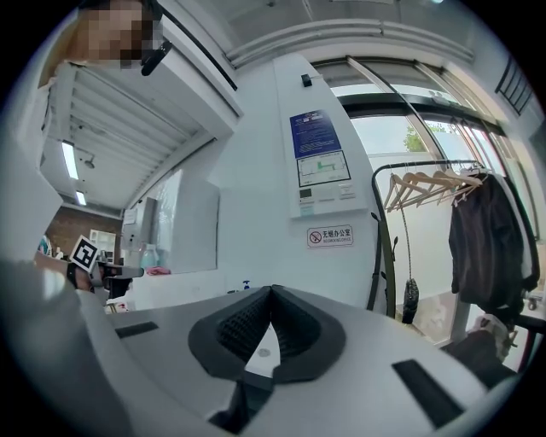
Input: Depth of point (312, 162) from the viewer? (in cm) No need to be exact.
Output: I'd say 75 centimetres.
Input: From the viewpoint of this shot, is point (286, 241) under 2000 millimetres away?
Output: yes
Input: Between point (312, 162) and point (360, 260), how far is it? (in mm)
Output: Around 638 millimetres, point to point.
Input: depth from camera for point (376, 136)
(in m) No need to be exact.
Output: Maybe 0.99 metres.
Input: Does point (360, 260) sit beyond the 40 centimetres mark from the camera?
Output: yes
